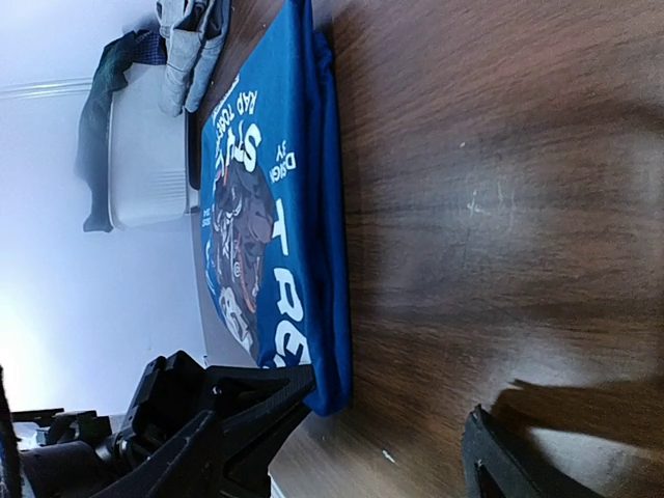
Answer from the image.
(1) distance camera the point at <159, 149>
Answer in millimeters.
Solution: Its depth is about 572 mm.
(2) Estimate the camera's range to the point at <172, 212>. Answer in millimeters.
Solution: Close to 614 mm.
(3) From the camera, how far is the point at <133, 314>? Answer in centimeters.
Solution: It's 76.0 cm away.
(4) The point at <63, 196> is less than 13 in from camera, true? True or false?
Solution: false
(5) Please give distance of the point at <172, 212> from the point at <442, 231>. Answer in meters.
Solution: It comes to 0.616 m.
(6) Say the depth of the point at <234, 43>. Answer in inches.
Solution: Roughly 13.0 in.
